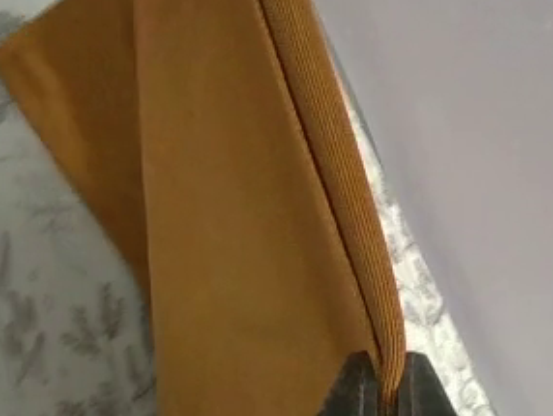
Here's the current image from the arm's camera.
> What's the camera's distance to the spot at <283, 233>?
15.8 cm.
> What is the depth value of the spot at <155, 66>?
21.0 cm.
> If I'm looking through this camera, how far away is the spot at <451, 107>?
45.0 cm.
> Which one is more in the foreground, the spot at <236, 117> or the spot at <393, 55>?
The spot at <236, 117>.
> As seen in the photo, which lies farther from the camera: the spot at <349, 267> or the spot at <35, 184>?
The spot at <35, 184>.
